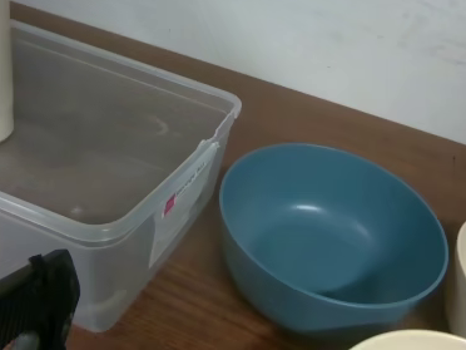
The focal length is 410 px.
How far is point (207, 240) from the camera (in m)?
0.333
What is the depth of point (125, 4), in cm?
66.5
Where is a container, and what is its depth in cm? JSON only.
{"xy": [92, 186], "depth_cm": 35.7}
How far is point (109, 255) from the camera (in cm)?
20.3
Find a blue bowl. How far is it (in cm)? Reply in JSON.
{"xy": [336, 256], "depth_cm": 34.4}
